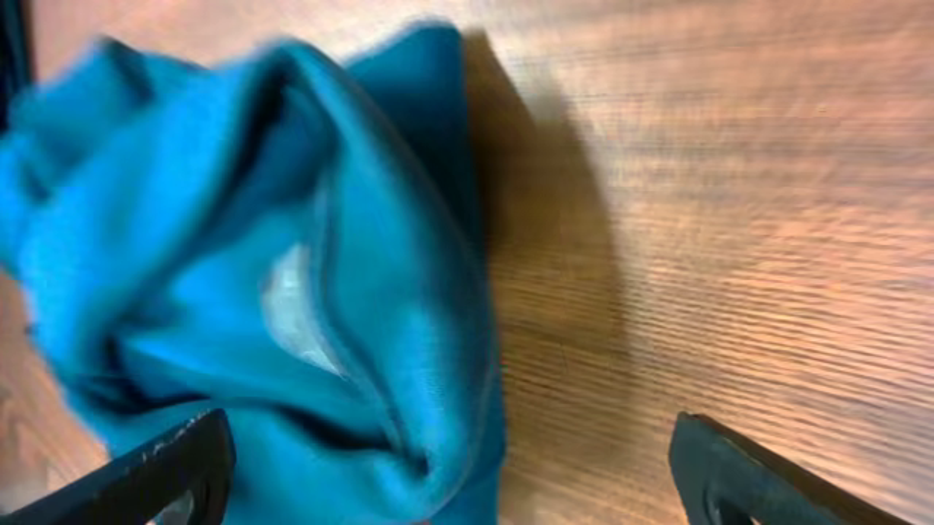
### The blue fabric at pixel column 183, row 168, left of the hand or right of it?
Left!

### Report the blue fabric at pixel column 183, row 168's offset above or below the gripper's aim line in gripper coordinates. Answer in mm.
You'd move 37 mm up.

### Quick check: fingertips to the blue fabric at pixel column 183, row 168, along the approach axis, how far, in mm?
71 mm from the fingertips.

